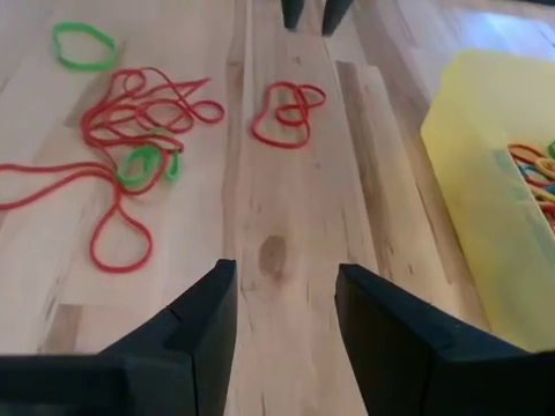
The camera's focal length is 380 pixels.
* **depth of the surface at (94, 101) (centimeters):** 27.1
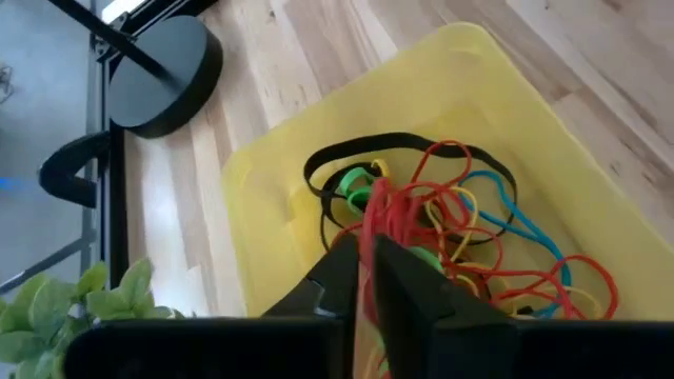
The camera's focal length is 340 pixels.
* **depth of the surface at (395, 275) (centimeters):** 7.6
